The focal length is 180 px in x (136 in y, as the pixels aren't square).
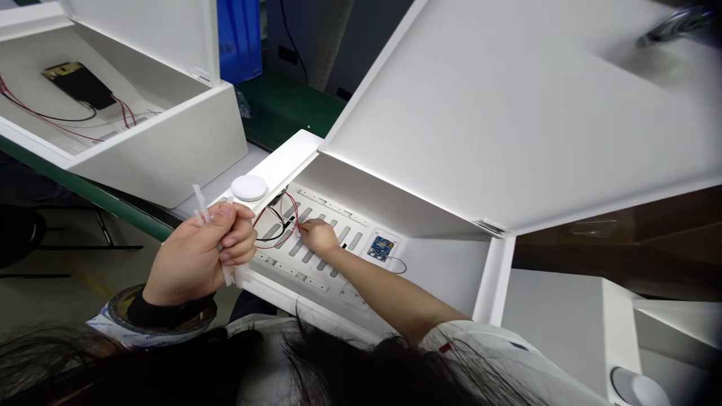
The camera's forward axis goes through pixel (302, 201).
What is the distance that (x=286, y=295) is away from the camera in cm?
20.7

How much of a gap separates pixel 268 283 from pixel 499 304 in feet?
1.029

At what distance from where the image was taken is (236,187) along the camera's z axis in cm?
23.1

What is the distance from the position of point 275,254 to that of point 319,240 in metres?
0.136

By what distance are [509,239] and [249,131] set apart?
0.700 meters

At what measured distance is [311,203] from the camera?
51.9 centimetres

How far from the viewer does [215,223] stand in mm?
158

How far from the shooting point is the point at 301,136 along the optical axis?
11.72 inches

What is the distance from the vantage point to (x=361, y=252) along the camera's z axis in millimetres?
487

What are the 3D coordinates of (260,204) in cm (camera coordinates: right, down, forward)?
(-5.8, 0.5, 24.5)

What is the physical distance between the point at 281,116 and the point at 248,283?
66.7cm

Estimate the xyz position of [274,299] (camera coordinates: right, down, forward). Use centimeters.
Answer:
(-3.1, 14.5, 19.9)

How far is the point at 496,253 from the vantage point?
0.915 ft

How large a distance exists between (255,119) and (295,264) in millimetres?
622

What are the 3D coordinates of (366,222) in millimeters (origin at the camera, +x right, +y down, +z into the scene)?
(187, 79, 515)

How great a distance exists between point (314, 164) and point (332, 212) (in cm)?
19.3

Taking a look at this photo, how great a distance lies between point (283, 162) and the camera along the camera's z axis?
10.79 inches

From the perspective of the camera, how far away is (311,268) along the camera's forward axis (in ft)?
1.487

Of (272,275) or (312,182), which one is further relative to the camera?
(312,182)
